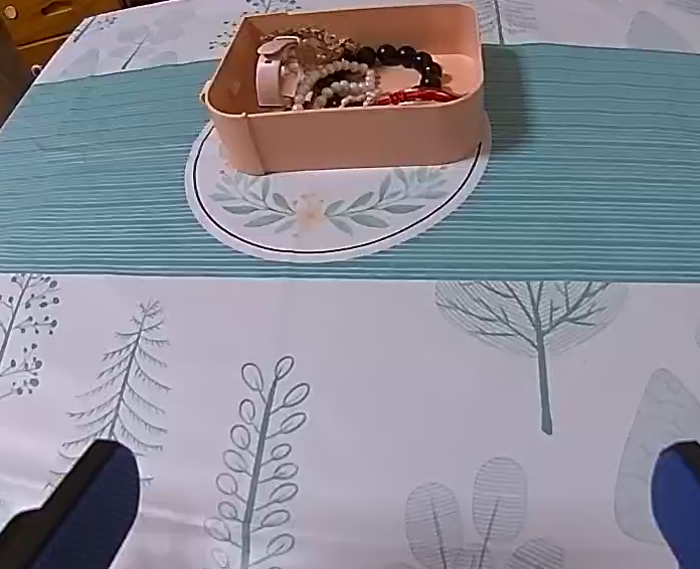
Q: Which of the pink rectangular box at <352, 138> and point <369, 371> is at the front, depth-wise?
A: Point <369, 371> is closer to the camera.
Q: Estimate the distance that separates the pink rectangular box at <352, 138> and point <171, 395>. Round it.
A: They're about 18 centimetres apart.
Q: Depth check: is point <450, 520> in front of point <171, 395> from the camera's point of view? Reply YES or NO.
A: YES
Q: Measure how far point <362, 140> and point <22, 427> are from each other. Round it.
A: Roughly 26 centimetres.
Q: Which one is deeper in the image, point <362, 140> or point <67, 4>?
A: The farther one is point <67, 4>.
